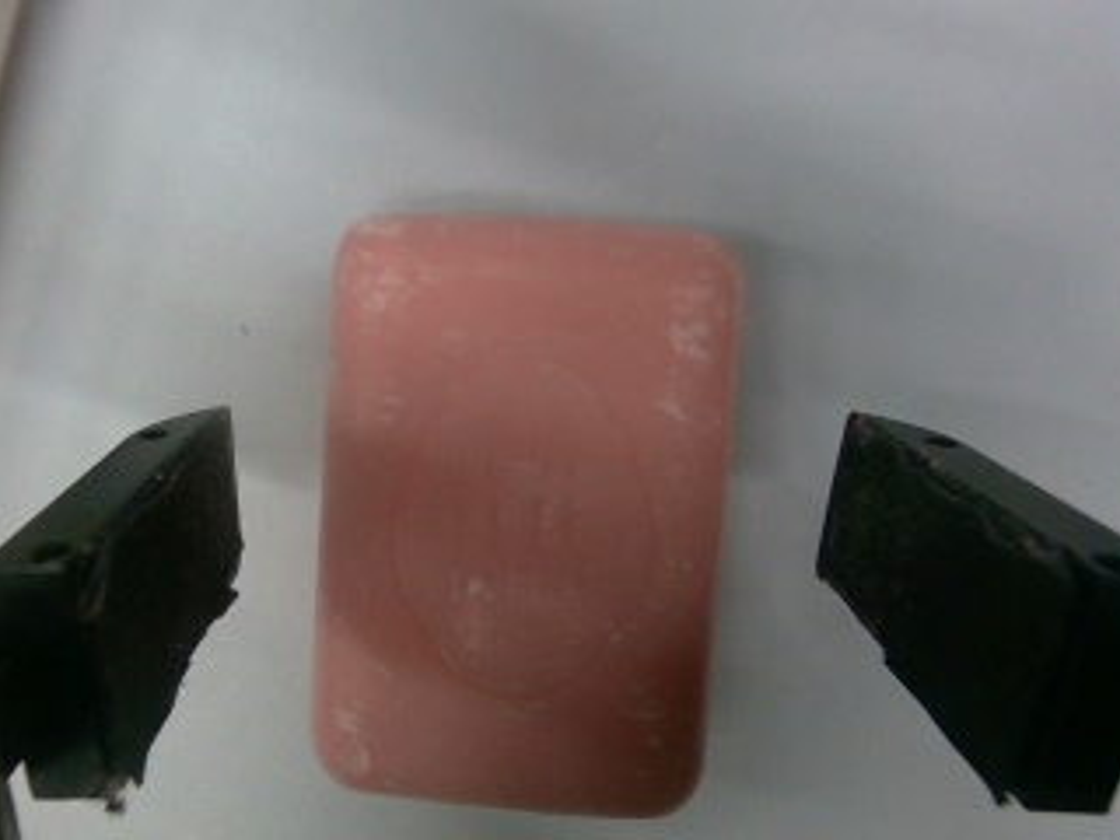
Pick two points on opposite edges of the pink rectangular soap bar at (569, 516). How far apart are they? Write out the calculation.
Actual span ≈ 5.2 cm
Edge pixels: (322, 500), (720, 527)
Span in the image = √((720 - 322)² + (527 - 500)²) = 399 px
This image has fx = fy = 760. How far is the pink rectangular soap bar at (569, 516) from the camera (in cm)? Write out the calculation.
Distance = focal length × actual span / span in the image = 760 × 5.2 / 399 = 9.9 cm
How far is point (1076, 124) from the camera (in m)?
0.119
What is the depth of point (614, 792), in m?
0.100
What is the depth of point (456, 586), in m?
0.098
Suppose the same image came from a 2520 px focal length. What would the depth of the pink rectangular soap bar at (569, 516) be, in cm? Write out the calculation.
Distance = focal length × actual span / span in the image = 2520 × 5.2 / 399 = 32.8 cm
